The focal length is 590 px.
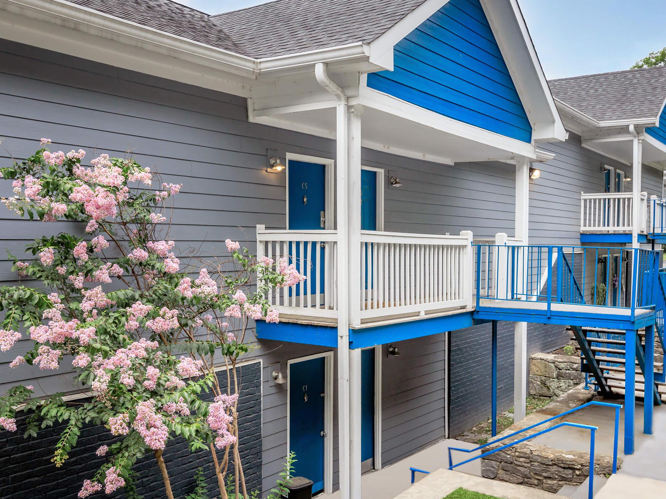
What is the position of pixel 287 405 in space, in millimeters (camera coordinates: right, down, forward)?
(-575, 1960, 7392)

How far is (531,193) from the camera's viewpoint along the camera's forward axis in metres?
12.9

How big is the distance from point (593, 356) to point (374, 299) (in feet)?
17.8

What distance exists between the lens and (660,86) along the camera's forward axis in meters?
14.5

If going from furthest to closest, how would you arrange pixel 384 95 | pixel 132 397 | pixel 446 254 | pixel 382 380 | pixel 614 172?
pixel 614 172
pixel 382 380
pixel 446 254
pixel 384 95
pixel 132 397

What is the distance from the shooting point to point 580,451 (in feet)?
25.1

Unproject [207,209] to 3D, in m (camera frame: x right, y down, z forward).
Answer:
(-1.37, -0.43, 6.37)

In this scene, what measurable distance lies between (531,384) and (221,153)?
10252mm

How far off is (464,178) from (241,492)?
6.99 m

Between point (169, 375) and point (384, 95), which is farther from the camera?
point (384, 95)

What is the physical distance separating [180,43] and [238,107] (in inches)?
52.5

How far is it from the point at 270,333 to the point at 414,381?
4.11 m

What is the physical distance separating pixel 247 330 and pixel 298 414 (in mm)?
1602

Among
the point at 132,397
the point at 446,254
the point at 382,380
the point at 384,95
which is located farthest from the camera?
the point at 382,380

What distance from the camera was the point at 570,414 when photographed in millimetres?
9570

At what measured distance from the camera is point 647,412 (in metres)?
8.08

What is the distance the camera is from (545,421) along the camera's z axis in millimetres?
7272

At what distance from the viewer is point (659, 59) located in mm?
37351

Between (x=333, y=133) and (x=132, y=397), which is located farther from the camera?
(x=333, y=133)

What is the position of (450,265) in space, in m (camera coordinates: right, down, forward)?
(1.58, 0.21, 7.97)

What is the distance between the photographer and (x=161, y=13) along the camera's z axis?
6437 mm

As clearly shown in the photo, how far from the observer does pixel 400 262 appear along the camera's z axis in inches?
275

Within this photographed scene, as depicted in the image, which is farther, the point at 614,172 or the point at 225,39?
the point at 614,172
